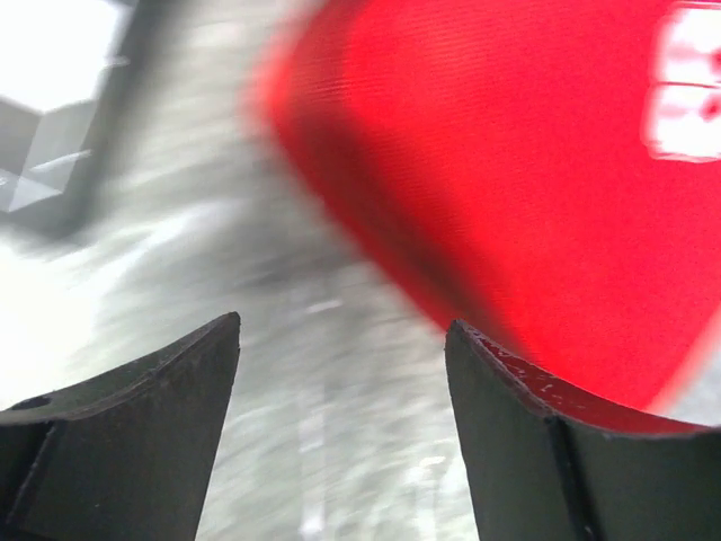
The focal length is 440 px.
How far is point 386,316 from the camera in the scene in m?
0.255

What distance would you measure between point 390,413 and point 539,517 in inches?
8.01

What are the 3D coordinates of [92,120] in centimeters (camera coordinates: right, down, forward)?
(-9.8, -5.6, 16.0)

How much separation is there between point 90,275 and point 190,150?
2.73 inches

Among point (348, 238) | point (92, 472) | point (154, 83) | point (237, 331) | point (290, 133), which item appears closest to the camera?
point (92, 472)

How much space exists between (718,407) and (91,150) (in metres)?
0.569

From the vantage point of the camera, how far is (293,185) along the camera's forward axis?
0.705 feet

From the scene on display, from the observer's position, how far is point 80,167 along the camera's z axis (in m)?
0.162

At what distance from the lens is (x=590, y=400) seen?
81mm

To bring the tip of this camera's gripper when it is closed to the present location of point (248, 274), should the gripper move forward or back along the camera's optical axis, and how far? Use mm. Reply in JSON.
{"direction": "forward", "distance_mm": 67}

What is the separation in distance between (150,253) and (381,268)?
0.117m

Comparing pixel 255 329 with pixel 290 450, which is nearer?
pixel 255 329

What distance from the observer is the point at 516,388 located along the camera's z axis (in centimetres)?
8.7

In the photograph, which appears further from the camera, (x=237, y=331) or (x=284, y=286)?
(x=284, y=286)

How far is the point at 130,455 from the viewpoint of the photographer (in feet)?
0.260

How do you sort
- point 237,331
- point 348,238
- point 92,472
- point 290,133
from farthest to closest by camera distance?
1. point 348,238
2. point 290,133
3. point 237,331
4. point 92,472

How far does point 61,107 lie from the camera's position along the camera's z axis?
155mm

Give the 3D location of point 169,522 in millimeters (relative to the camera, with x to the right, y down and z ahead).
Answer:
(-42, 55, 96)

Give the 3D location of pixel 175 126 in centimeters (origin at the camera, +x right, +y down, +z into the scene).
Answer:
(-7.9, -6.3, 18.9)

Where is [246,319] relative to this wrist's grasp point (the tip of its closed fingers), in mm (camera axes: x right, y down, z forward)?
(-51, 5, 72)

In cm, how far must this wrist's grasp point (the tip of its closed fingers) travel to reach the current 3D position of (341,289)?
9.0

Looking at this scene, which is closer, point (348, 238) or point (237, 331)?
point (237, 331)

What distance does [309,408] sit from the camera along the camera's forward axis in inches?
9.77

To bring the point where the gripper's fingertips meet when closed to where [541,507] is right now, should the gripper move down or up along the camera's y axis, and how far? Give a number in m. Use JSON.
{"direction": "down", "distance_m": 0.021}

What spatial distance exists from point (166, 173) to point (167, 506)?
14.1 centimetres

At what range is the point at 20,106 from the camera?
15.0cm

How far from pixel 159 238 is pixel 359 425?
15.6cm
